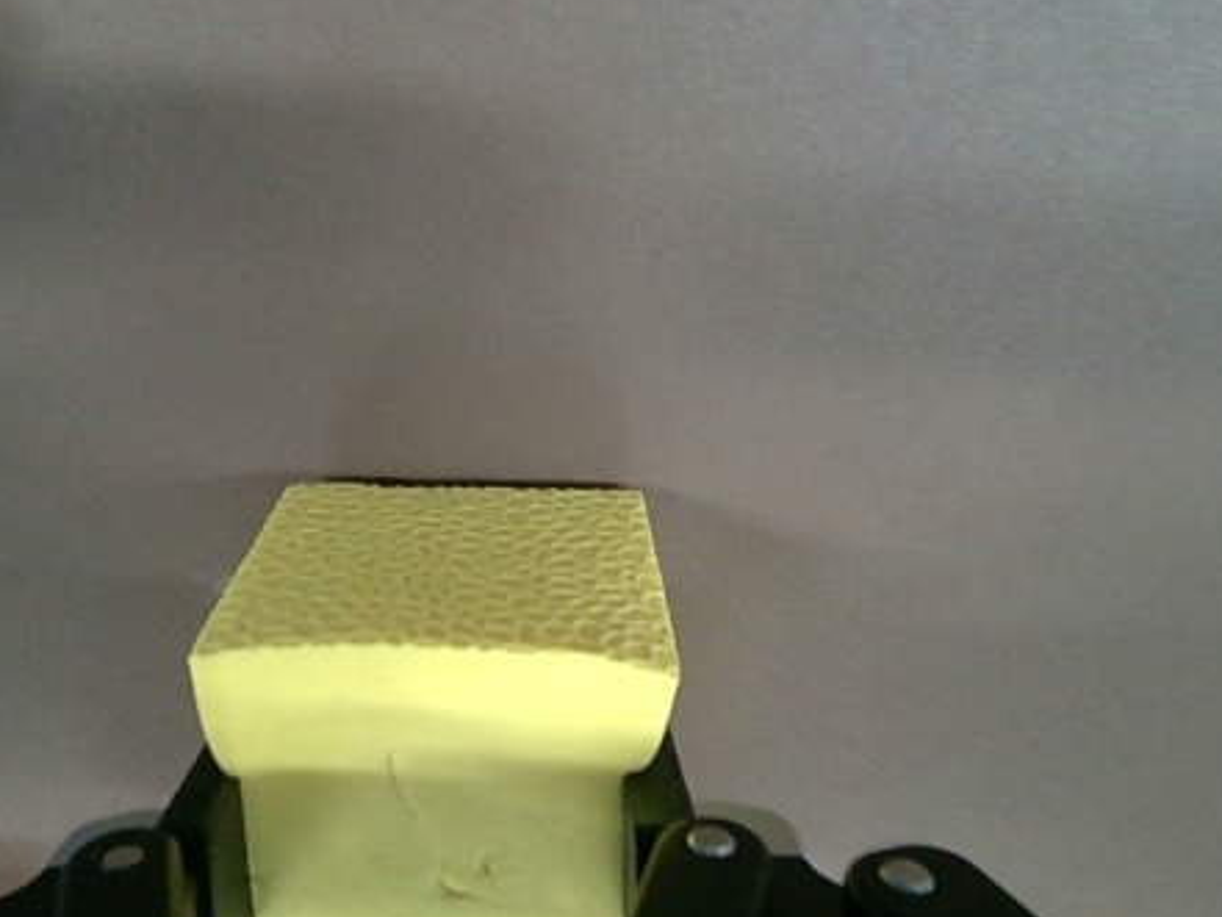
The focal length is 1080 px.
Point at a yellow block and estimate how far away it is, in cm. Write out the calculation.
Pixel: (436, 671)
Edge pixels: (214, 752), (652, 752)
Apparent span = 652 - 214 = 438 px
Actual span ~ 5.3 cm
Distance = focal length * actual span / apparent span = 1080 * 5.3 / 438 = 13.1 cm
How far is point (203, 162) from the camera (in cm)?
17.9
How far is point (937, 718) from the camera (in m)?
0.20
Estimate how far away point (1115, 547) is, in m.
0.19
